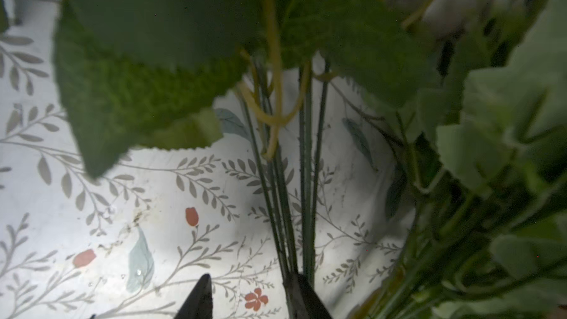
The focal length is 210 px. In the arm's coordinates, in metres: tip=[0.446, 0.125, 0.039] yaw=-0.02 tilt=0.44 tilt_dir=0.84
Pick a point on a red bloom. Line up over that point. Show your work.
Red bloom: pixel (253, 298)
Where the gripper would land: (237, 254)
Offset right in the image ≈ 0.010 m
Offset up in the image ≈ -0.029 m
Image right, in the arm's axes = (cos(yaw), sin(yaw)) = (cos(-0.02), sin(-0.02)) = (1.000, -0.020)
Image up, in the arm's axes = (-sin(yaw), cos(yaw)) = (0.020, 1.000)
Move = offset right × image right + offset up × image up = 0.010 × (1.000, -0.020) + (-0.029) × (0.020, 1.000) = (0.009, -0.029) m
New position = tip + move = (0.446, 0.125) + (0.009, -0.029) = (0.455, 0.096) m
Distance to move = √(0.009² + (-0.029)²) = 0.030 m
Lined up already (within 0.02 m)? 0.030 ≥ 0.02, so no
